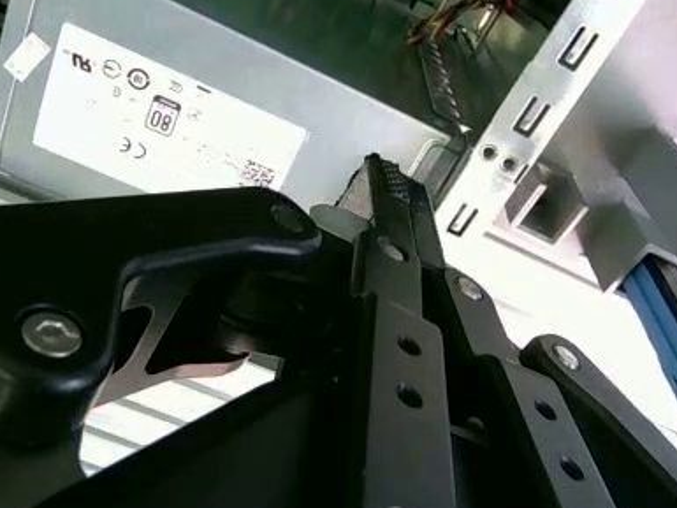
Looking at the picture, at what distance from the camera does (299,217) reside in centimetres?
11.7

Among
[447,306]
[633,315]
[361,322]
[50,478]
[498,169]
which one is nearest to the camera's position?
[50,478]

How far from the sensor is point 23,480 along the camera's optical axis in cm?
7.0

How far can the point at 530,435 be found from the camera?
8.6 centimetres

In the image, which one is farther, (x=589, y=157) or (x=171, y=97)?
(x=589, y=157)

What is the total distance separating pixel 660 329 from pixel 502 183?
177 mm

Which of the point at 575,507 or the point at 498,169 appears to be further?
the point at 498,169

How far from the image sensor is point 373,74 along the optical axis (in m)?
0.226

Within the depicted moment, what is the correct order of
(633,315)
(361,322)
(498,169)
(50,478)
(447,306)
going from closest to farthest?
(50,478)
(361,322)
(447,306)
(498,169)
(633,315)

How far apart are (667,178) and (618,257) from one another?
54 mm

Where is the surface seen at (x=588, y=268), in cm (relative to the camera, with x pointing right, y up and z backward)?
(15.1, -0.8, -42.0)

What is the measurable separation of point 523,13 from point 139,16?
0.114 meters

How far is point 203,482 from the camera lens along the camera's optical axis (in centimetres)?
6.9

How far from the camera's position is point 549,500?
0.252ft

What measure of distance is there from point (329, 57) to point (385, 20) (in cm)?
9.2

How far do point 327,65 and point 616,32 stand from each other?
0.082 meters

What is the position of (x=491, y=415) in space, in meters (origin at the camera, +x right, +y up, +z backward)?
(0.021, -0.022, -0.096)

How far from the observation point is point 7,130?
217 millimetres

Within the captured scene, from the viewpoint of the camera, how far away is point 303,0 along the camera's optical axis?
26.5 centimetres

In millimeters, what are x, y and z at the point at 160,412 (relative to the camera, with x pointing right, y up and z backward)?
(-122, -109, -480)

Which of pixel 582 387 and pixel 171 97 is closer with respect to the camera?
pixel 582 387

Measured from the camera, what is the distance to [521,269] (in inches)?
16.80

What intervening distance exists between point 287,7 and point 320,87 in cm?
5.4
